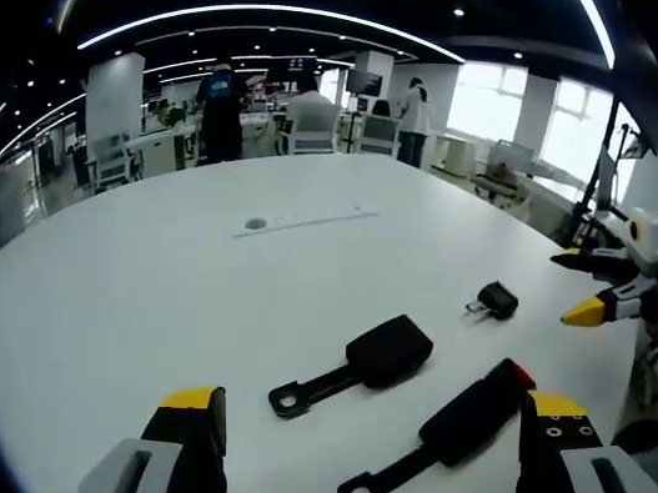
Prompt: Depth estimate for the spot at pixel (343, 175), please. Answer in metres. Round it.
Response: 0.79 m.

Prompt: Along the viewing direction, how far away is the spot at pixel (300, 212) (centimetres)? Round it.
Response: 53 cm.

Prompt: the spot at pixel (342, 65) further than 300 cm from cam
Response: Yep.

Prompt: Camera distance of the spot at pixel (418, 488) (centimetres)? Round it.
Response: 13 cm.

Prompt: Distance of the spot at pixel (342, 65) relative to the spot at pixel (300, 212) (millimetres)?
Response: 7185 mm.

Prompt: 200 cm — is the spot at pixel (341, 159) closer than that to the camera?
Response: Yep.

